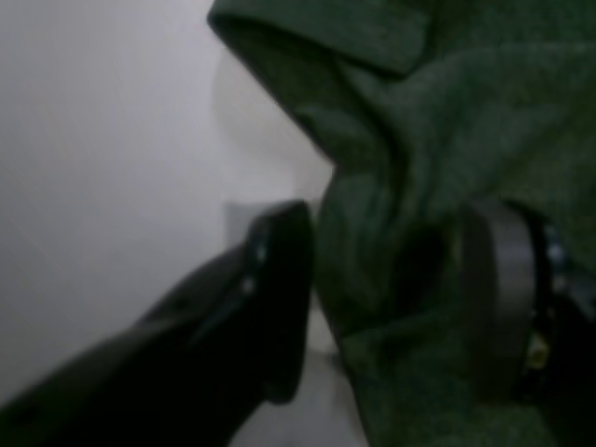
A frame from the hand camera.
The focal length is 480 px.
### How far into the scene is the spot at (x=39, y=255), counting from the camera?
Somewhere near 210 mm.

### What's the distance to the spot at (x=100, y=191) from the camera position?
Maybe 193 mm.

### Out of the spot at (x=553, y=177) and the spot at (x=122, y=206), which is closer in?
The spot at (x=553, y=177) sits closer.

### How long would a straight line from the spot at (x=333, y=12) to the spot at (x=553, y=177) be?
The distance is about 79 mm.

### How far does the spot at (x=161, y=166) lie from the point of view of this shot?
The spot at (x=161, y=166) sits about 183 mm away.

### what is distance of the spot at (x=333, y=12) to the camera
140 mm.

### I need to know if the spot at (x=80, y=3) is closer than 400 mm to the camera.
Yes

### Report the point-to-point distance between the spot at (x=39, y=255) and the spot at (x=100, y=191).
My estimate is 41 mm.

